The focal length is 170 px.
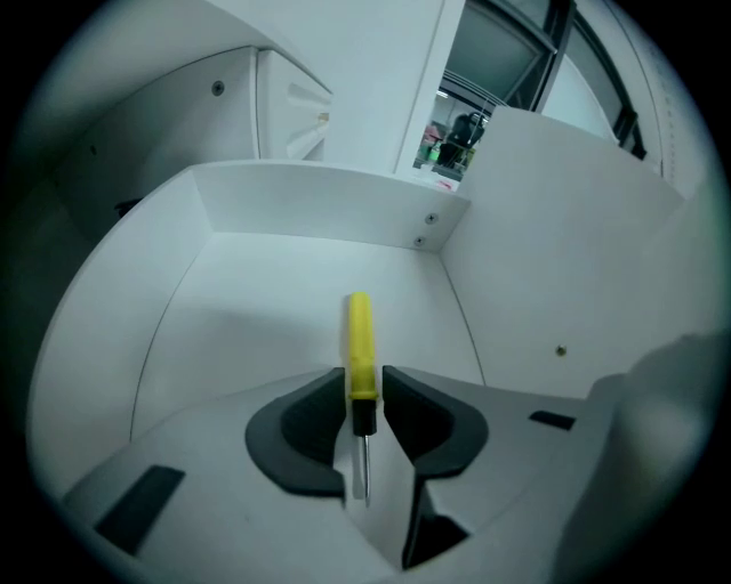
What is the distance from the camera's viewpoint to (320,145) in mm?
527

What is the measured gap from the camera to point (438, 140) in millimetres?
975

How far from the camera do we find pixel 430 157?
39.99 inches

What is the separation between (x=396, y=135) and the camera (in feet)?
2.39

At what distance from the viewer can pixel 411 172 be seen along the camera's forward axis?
953 mm

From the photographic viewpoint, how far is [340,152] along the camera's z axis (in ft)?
2.57

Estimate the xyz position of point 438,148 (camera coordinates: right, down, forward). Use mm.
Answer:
(532, -973, 956)

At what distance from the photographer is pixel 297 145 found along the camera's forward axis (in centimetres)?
21.5

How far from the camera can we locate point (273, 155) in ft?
0.51

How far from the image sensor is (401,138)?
0.75m
